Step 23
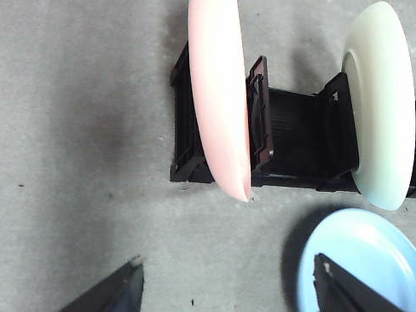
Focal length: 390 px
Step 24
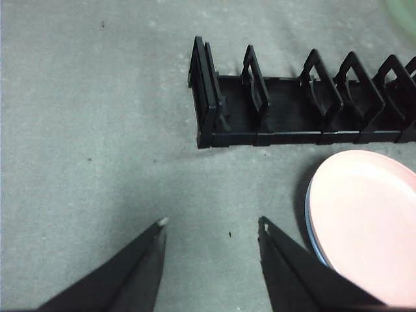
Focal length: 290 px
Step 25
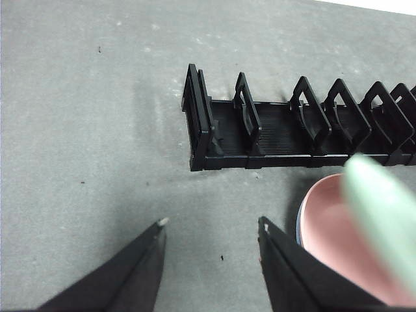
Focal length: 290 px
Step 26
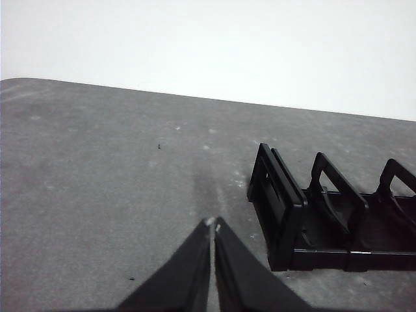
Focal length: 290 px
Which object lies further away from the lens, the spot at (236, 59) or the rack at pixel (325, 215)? The spot at (236, 59).
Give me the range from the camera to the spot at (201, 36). 64.8 cm.
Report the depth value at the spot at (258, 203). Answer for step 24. 34.9 cm.
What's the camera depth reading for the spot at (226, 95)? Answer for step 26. 71.7 cm.
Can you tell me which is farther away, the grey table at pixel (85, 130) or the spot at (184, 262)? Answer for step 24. The grey table at pixel (85, 130).
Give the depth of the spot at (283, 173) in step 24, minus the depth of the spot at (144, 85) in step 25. -7.3 cm.
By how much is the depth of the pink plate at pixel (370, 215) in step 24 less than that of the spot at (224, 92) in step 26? 34.9 cm.
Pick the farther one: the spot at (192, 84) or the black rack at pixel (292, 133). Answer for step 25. The black rack at pixel (292, 133).
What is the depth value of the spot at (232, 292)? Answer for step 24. 29.0 cm.
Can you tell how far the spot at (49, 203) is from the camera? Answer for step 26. 31.8 cm.
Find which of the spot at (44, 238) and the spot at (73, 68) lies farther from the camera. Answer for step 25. The spot at (73, 68).
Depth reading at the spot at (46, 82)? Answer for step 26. 66.1 cm.
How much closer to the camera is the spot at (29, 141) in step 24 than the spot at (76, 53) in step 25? 12.7 cm.
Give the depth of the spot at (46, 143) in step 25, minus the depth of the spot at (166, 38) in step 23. -7.7 cm.
